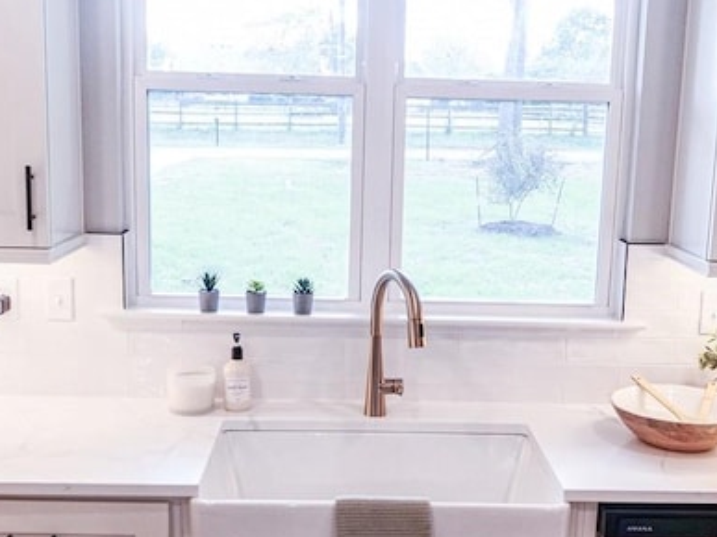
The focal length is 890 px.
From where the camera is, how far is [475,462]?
7.80ft

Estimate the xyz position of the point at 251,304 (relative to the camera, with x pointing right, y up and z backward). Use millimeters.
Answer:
(-300, -101, -2502)

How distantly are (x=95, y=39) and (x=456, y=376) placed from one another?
53.0 inches

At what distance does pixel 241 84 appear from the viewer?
250 cm

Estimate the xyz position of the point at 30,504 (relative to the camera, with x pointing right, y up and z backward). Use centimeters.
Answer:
(-71, -51, -195)

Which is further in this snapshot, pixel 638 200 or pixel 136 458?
pixel 638 200

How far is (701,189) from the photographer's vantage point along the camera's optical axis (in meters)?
2.28

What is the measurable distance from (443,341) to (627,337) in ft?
1.71

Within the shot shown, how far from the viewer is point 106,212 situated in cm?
247

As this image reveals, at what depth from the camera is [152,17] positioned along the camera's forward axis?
2.50m

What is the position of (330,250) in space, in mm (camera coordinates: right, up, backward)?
(-80, 50, -2582)

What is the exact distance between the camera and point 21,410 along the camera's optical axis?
2.40 meters

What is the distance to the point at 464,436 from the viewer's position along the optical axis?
93.4 inches

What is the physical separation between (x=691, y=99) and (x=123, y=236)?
1.58 metres

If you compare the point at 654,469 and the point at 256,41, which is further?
the point at 256,41

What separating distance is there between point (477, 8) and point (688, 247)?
87 centimetres

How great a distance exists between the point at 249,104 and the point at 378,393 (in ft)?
2.90

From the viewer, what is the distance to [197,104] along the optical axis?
253 cm

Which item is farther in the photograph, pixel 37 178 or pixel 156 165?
pixel 156 165

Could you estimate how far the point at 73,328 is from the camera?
2.49 m

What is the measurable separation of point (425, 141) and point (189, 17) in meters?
0.74
